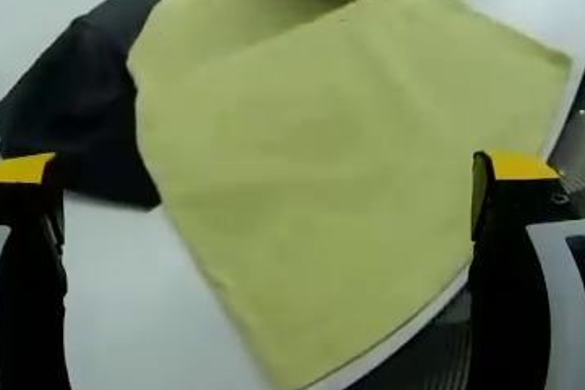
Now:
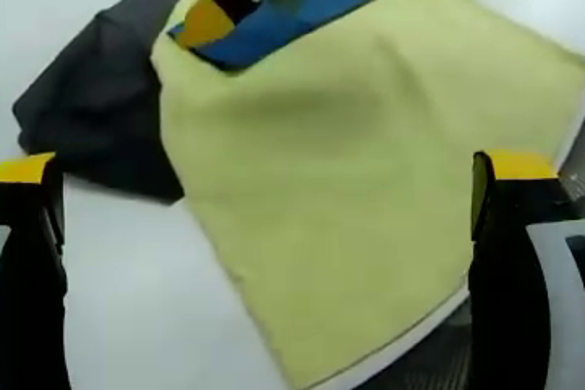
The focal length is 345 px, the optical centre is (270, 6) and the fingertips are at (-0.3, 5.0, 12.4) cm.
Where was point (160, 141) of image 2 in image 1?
[136, 148]
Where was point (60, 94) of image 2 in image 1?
[38, 101]
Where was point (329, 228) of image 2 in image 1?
[312, 233]
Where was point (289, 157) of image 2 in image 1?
[269, 161]
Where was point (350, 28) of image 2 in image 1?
[333, 30]
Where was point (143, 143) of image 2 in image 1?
[119, 149]
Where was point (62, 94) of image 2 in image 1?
[40, 101]
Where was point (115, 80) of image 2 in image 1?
[92, 86]
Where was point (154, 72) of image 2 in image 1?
[130, 77]
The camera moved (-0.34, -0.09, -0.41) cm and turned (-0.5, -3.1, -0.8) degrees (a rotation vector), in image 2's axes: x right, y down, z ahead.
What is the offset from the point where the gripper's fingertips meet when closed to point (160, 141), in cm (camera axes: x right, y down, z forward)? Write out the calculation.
In image 1: (136, 148)
Lens distortion: too large to triangulate
Depth ≈ 21.2 cm
Right of the camera ≈ -7.4 cm
Down from the camera ≈ 9.1 cm
From the fingertips = (right, down, depth) − fingertips = (-7.4, 9.1, 21.2) − (-0.3, 5.0, 12.4) = (-7.1, 4.1, 8.8) cm
If I closed now, would that point be between the fingertips? no
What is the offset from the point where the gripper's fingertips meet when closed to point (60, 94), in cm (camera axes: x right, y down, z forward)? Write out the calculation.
In image 1: (38, 101)
Lens distortion: too large to triangulate
Depth ≈ 22.9 cm
Right of the camera ≈ -16.5 cm
Down from the camera ≈ 6.9 cm
From the fingertips = (right, down, depth) − fingertips = (-16.5, 6.9, 22.9) − (-0.3, 5.0, 12.4) = (-16.2, 1.9, 10.5) cm
If I closed now, would that point be between the fingertips? no
